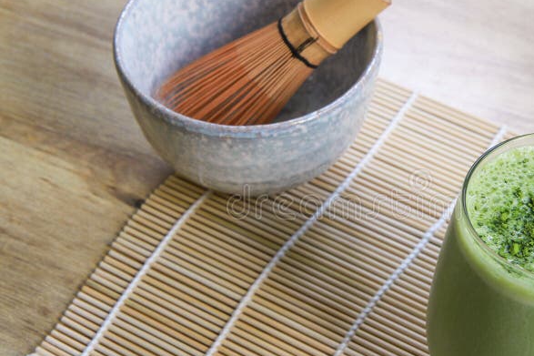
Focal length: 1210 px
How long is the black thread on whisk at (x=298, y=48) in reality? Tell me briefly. A ruler laid along the black thread on whisk at (x=298, y=48) would read about 27 mm.
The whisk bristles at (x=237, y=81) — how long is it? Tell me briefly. The length of the whisk bristles at (x=237, y=81) is about 69 mm.
